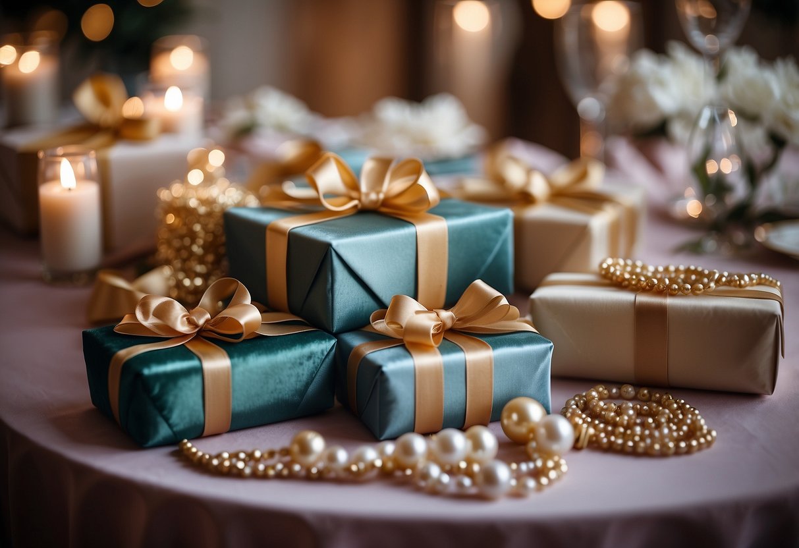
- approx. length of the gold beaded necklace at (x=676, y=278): 0.125m
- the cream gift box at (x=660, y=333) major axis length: 0.169m
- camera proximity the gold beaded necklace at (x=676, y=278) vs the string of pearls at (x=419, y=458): the string of pearls
